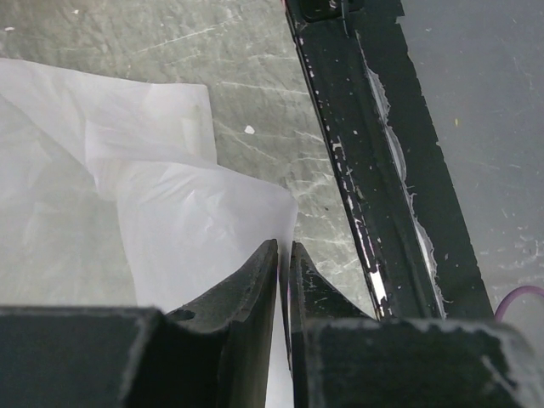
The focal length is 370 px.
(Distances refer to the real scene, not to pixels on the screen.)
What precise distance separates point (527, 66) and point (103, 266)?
512 mm

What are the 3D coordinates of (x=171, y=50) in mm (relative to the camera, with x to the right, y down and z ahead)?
(-105, -162, 394)

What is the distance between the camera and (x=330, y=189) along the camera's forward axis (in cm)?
38.7

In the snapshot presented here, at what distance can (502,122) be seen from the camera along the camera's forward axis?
393mm

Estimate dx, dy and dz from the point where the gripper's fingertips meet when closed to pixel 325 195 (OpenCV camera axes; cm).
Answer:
(5.3, -2.7, 23.7)

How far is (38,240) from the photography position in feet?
1.239

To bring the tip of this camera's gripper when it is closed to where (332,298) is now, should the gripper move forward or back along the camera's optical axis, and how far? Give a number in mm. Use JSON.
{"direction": "back", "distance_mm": 62}

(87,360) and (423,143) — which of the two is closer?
(87,360)

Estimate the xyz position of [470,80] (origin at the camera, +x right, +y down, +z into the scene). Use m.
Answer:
(0.224, -0.139, 0.395)

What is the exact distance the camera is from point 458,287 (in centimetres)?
37.7

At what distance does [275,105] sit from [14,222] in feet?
0.941

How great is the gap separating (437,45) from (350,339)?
1.472 ft

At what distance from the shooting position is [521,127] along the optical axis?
15.48 inches

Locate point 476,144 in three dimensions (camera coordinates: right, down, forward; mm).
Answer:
(227, -66, 390)

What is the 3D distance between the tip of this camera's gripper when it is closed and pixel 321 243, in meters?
0.240

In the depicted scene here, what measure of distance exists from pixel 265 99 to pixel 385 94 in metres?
0.130

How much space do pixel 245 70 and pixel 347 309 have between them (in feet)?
1.171

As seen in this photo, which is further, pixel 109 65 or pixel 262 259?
pixel 109 65

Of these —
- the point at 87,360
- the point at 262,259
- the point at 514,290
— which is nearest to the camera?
the point at 87,360

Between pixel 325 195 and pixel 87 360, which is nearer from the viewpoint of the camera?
pixel 87 360

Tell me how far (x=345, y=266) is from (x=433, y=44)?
0.266 meters

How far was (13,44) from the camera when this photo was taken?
0.391 m

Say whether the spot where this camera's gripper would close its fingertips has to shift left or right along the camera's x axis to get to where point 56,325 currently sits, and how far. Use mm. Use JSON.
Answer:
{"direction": "left", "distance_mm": 25}

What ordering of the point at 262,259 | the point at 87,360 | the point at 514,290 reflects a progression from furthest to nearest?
the point at 514,290
the point at 262,259
the point at 87,360

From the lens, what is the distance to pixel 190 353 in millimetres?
46

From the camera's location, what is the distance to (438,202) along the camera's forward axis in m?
0.383

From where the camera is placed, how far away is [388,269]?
0.382 m
